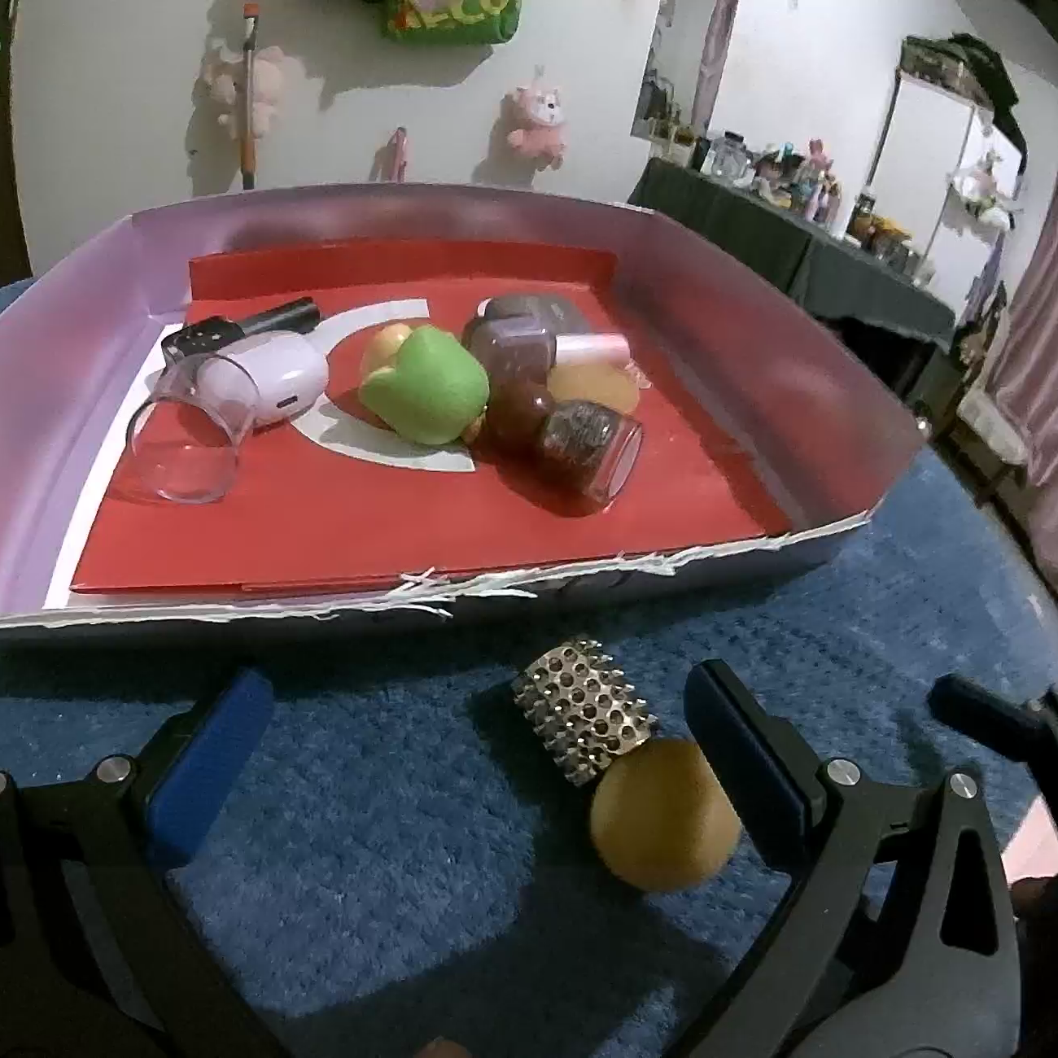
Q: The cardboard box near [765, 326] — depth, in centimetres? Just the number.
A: 19.3
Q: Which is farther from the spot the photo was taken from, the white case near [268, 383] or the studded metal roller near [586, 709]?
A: white case
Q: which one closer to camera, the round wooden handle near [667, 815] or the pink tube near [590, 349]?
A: round wooden handle
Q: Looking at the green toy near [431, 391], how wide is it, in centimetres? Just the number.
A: 3.7
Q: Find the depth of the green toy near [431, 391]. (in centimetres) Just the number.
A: 16.3
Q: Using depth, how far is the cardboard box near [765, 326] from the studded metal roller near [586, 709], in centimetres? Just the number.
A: 19.3
